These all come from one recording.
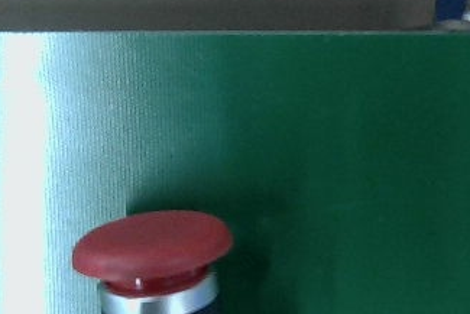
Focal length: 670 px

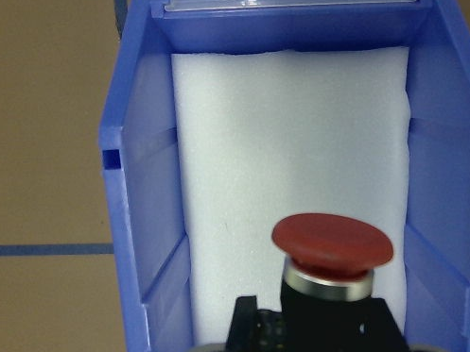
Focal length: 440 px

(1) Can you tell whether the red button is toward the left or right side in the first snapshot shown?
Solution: left
